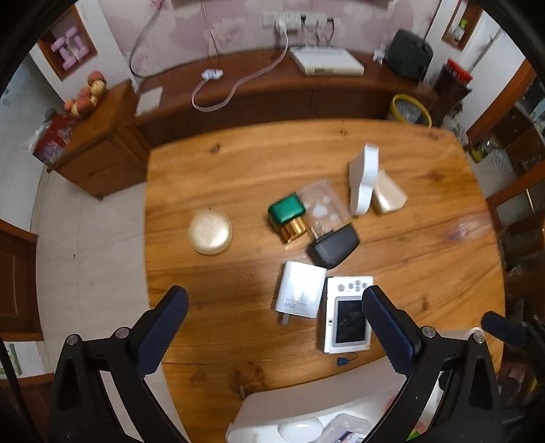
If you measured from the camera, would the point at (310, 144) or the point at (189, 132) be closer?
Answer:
That would be the point at (310, 144).
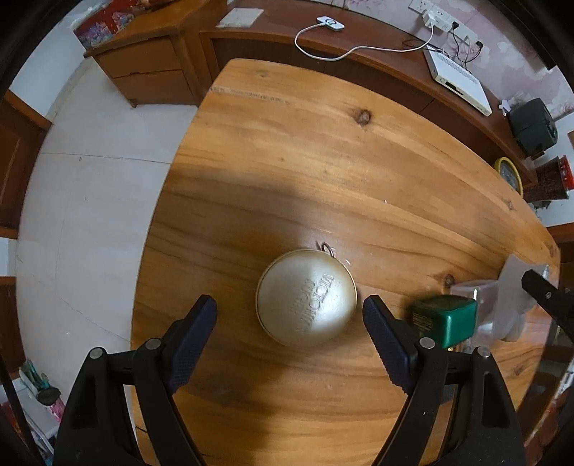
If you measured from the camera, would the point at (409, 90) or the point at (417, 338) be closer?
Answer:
That would be the point at (417, 338).
